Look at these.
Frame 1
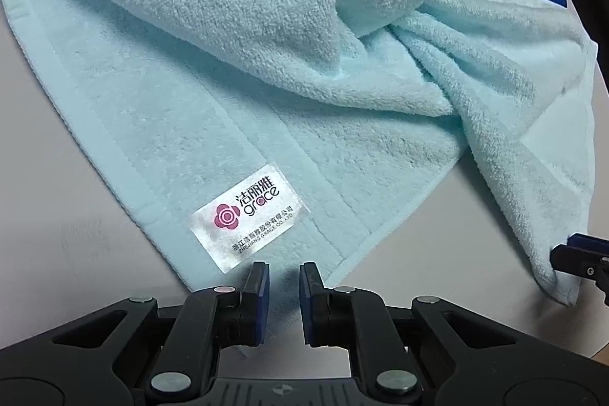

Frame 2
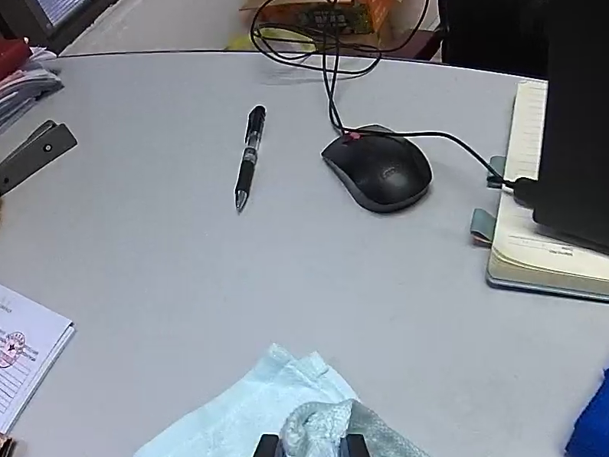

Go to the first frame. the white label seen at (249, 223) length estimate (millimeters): 50
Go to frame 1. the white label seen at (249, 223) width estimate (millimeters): 30
